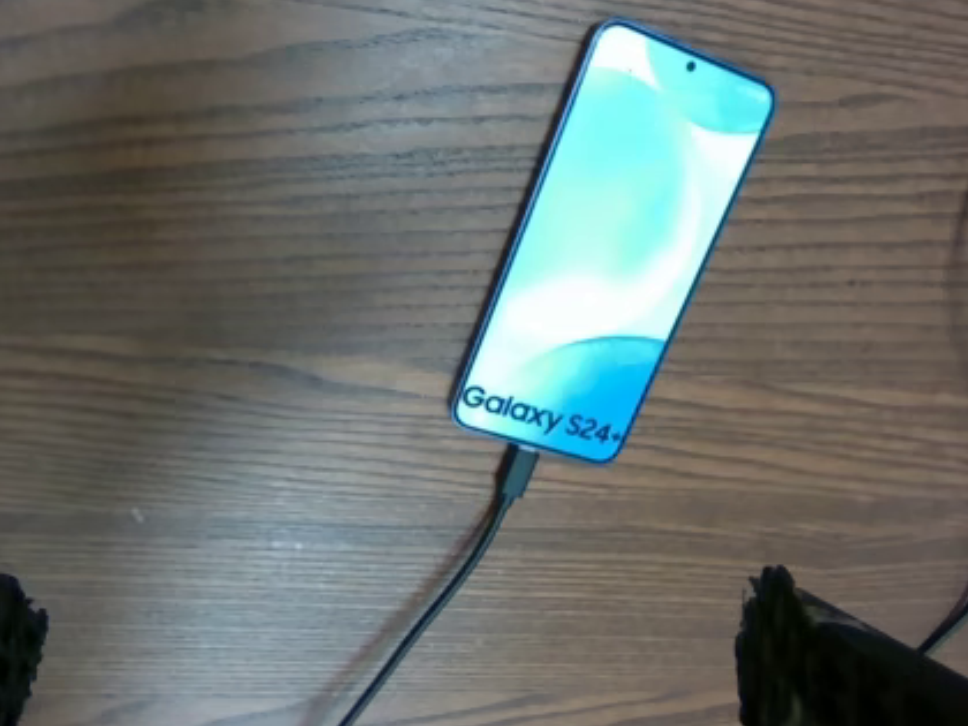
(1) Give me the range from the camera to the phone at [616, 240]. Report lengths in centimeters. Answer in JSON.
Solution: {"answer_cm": 28.6}
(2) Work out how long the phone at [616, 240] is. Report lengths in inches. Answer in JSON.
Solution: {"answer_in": 6.4}
